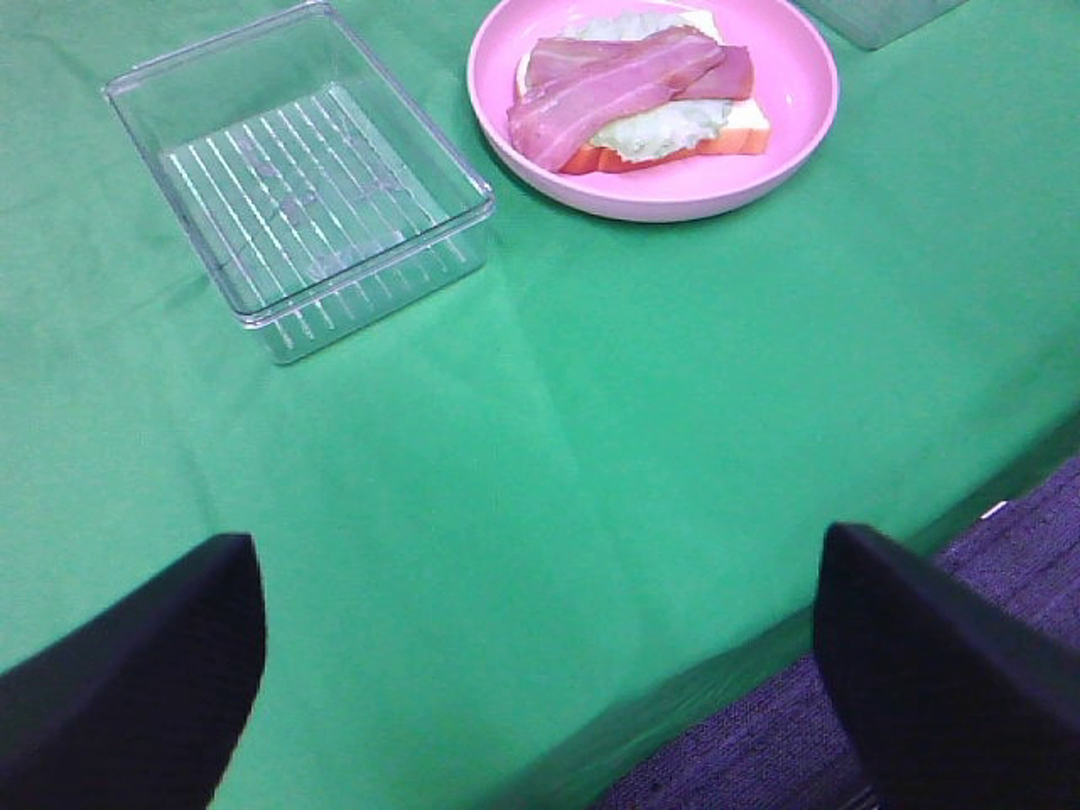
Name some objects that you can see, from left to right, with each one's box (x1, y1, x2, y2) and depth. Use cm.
- clear plastic basket: [105, 2, 494, 363]; 46.8 cm
- pink plate: [467, 0, 839, 221]; 49.4 cm
- bacon slice: [508, 25, 726, 170]; 45.8 cm
- bread slice: [515, 10, 771, 176]; 46.6 cm
- bacon slice: [525, 37, 754, 100]; 48.1 cm

